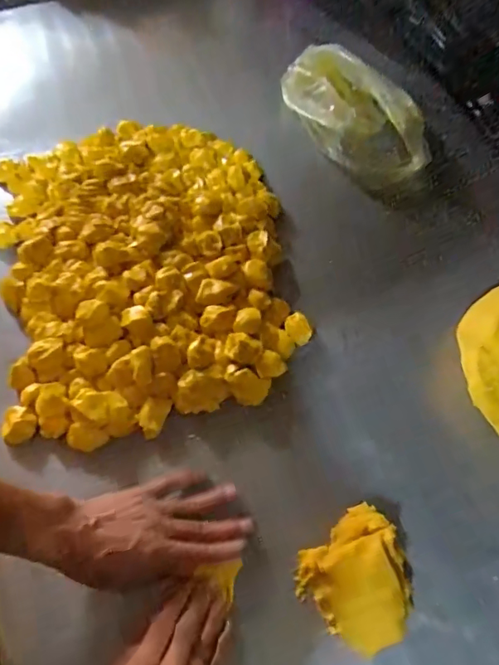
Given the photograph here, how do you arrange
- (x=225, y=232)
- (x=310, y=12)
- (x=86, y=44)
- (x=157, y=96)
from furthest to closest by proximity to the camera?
(x=157, y=96)
(x=310, y=12)
(x=86, y=44)
(x=225, y=232)

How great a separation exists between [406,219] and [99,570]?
22.78 inches

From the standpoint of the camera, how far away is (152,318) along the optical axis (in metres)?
0.55

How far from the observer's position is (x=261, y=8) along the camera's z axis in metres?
1.20

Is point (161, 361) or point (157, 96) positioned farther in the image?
point (157, 96)

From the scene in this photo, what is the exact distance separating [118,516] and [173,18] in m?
1.17

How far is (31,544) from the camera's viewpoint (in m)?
0.41

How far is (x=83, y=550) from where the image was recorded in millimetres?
427

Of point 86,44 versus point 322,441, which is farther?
point 86,44

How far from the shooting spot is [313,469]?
24.07 inches

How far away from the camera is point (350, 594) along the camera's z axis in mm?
438

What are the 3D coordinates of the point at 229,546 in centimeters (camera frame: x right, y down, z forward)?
(-2.0, 21.0, 46.5)

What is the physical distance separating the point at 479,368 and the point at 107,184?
0.53m

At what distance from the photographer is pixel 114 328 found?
55.9 cm

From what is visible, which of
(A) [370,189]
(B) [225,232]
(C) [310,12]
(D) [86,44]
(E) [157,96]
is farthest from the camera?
(E) [157,96]

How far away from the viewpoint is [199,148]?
0.70 meters

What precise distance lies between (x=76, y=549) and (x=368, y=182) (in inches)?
23.54

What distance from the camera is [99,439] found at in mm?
529

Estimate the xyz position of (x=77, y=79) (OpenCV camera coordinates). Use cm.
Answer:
(-38.7, -56.9, 106.5)

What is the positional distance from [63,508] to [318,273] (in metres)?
0.48

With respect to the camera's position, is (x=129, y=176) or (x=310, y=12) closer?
(x=129, y=176)

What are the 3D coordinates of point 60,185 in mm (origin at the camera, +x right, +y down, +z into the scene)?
(-262, -204, 656)

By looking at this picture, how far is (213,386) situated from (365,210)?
1.185ft
